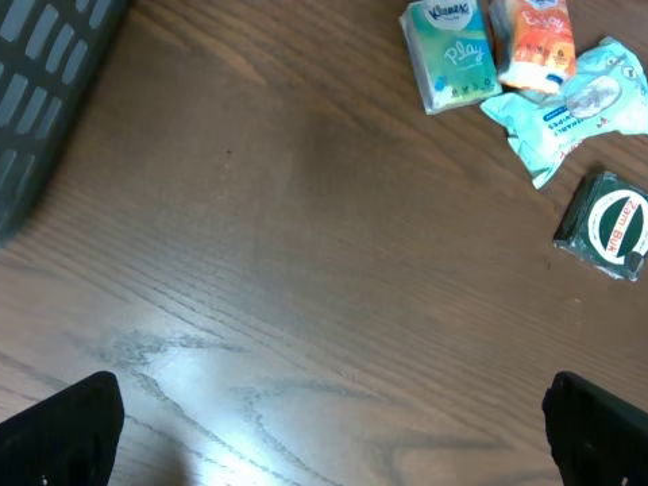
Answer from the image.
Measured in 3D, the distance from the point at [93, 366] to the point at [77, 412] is 26.1 centimetres.
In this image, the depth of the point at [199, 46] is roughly 30.8 centimetres.
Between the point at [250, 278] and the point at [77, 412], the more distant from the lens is the point at [250, 278].
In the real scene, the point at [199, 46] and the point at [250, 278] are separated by 16.8 centimetres, point to point.
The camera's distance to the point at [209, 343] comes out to 31.6 centimetres.
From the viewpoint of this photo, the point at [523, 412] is 34.3 centimetres away.
